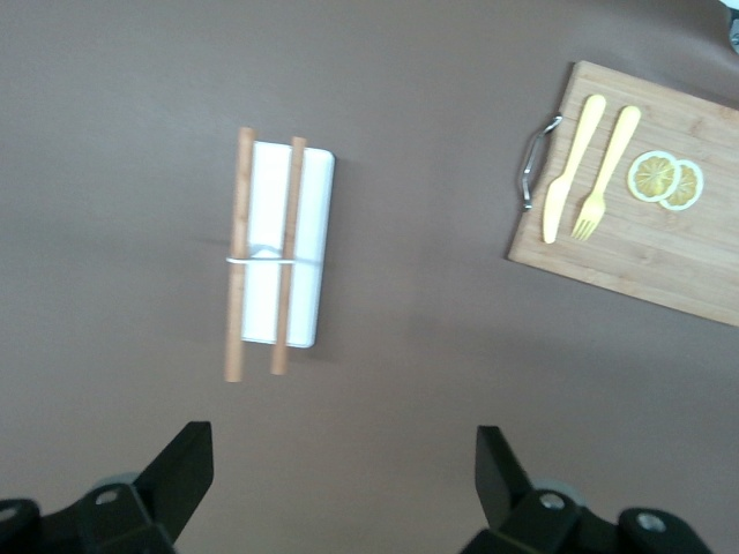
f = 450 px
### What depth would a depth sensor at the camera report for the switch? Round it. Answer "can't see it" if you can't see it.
can't see it

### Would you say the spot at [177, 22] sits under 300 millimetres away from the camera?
nope

